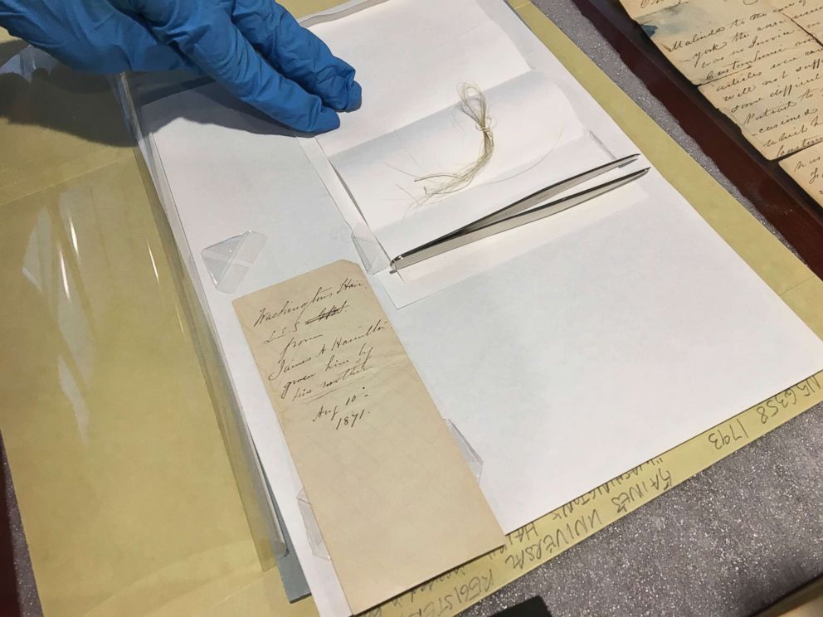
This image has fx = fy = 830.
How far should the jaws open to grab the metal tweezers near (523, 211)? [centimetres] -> approximately 1.2 cm
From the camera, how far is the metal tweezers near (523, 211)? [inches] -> approximately 16.8 in
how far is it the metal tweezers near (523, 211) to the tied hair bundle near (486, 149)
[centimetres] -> approximately 4.2 cm
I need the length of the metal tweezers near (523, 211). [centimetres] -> approximately 13.9 cm
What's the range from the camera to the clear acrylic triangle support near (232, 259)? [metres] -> approximately 0.425 m
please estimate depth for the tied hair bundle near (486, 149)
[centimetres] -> approximately 44.2 cm
